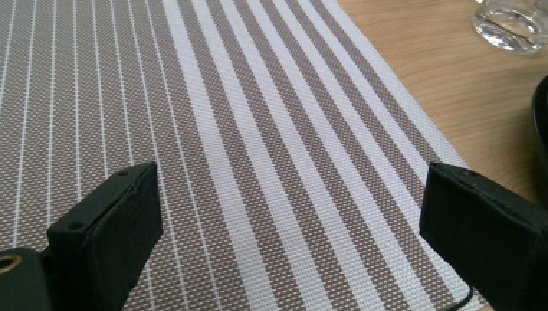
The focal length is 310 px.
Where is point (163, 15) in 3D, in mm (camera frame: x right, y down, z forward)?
(-84, -106, 234)

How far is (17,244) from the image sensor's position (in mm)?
128

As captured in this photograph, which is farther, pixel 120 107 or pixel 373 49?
pixel 373 49

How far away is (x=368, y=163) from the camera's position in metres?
0.183

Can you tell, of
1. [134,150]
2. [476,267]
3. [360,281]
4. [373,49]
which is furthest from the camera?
[373,49]

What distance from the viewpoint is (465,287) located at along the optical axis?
149 millimetres

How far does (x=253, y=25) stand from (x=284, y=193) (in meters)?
0.148

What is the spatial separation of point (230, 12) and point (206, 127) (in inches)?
4.75

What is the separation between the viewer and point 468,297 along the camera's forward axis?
5.76 inches

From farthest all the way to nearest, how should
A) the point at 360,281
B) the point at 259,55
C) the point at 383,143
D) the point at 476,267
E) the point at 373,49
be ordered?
the point at 373,49 → the point at 259,55 → the point at 383,143 → the point at 360,281 → the point at 476,267

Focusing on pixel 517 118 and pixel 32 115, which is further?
pixel 517 118

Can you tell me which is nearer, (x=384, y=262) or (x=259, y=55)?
(x=384, y=262)

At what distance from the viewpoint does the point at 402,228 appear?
0.162 metres

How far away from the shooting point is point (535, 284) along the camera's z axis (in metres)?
0.063

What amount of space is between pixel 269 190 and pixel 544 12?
280 millimetres

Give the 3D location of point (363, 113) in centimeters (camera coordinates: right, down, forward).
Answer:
(5.8, -2.8, 20.6)

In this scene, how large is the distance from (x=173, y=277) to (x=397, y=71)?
0.208 meters

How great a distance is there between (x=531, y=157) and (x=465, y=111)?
49 mm

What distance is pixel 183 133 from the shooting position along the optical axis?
0.174 metres

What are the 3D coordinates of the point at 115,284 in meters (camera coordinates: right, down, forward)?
(-0.036, 0.030, 0.070)

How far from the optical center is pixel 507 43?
277 mm

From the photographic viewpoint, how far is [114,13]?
0.744ft

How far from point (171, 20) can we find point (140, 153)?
12.2 cm
